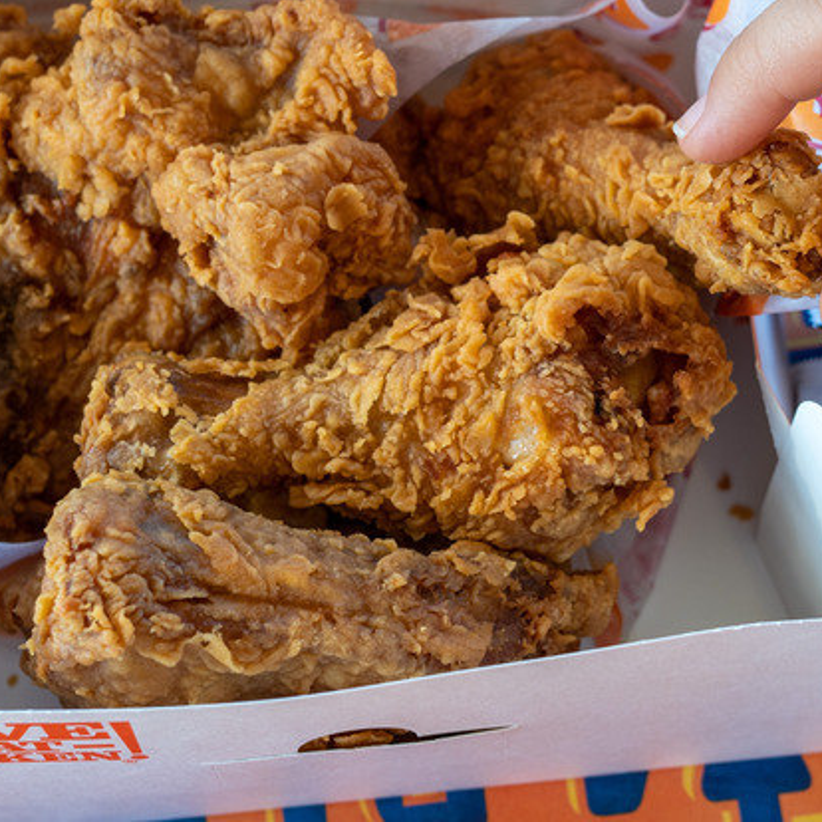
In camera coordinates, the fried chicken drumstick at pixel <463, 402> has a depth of 14 inches.
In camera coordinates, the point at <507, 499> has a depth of 14 inches.
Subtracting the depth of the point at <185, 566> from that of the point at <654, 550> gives 4 inches.
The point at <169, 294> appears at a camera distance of 15 inches.
